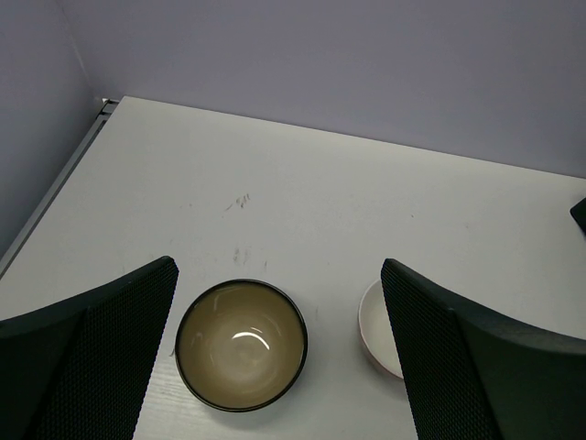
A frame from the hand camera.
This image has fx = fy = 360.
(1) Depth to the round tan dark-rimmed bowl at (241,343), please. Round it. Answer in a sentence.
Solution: Relative to the camera, the round tan dark-rimmed bowl at (241,343) sits at a depth of 38 cm.
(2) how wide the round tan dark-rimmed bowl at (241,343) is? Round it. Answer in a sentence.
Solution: To grasp the round tan dark-rimmed bowl at (241,343), the gripper must open about 12 cm.
